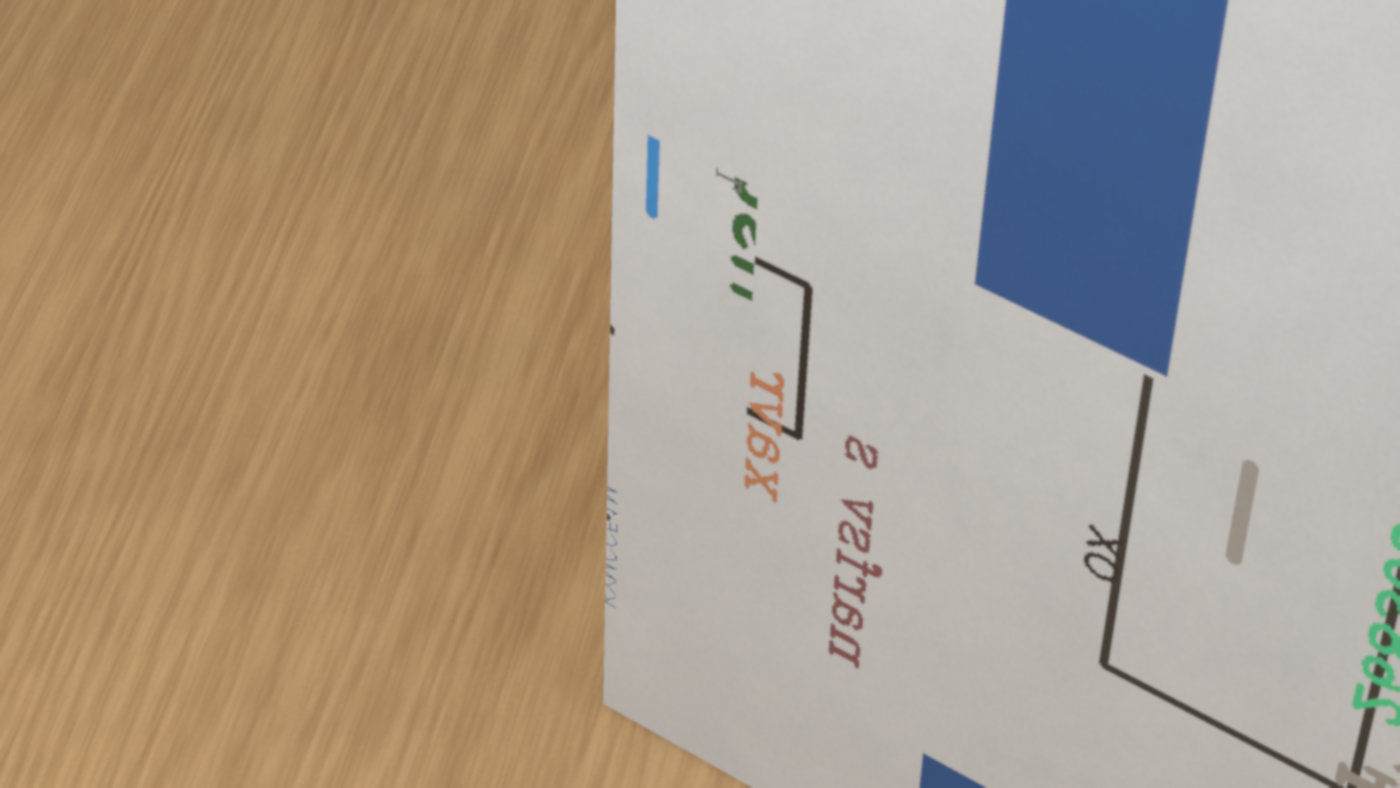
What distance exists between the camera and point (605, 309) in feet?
2.168

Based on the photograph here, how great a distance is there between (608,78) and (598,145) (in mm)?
20

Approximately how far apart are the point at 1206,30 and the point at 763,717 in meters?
0.170

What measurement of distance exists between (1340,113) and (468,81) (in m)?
0.305

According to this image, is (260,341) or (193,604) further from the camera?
(260,341)

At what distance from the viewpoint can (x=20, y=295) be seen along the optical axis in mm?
659

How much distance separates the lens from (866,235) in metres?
0.490

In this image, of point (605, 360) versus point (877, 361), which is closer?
point (877, 361)

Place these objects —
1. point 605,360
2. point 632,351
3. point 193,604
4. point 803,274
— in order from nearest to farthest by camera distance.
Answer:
1. point 803,274
2. point 632,351
3. point 193,604
4. point 605,360

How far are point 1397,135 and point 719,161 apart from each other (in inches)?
4.24

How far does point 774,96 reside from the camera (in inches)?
19.10

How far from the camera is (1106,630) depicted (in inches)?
19.92

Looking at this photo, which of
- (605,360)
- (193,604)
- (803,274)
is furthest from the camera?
(605,360)

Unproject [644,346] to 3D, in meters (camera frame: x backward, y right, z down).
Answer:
(-0.532, -0.008, -0.007)

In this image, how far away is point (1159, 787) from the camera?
51.8cm

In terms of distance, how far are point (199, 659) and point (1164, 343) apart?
0.197m

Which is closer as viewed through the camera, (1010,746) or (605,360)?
(1010,746)

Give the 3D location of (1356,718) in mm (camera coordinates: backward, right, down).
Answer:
(-485, 87, 43)

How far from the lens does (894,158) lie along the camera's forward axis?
478 millimetres

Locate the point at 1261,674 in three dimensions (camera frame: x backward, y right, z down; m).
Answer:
(-0.492, 0.075, 0.038)

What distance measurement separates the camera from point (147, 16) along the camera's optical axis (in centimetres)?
71.9

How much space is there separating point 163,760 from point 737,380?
123 millimetres

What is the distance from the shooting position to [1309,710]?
1.608 ft
